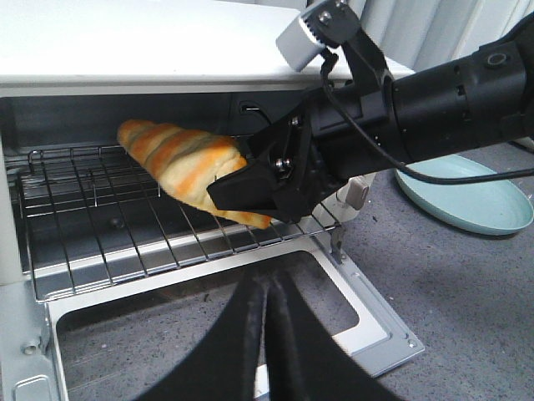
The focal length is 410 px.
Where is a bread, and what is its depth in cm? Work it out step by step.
Position in the image: (184, 159)
Endpoints: (186, 203), (207, 132)
Size in the image = sqrt((207 - 186)**2 + (203 - 132)**2) = 74 px
Actual size ~ 6.4 cm
Distance from the camera = focal length * actual size / size in the image = 410 * 6.4 / 74 = 35.5 cm
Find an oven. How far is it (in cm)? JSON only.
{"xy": [119, 275], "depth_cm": 32.3}
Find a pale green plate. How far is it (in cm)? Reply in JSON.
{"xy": [494, 208], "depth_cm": 58.6}
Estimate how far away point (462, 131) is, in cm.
23.5
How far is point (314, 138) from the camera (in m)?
0.265
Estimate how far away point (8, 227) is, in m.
0.268
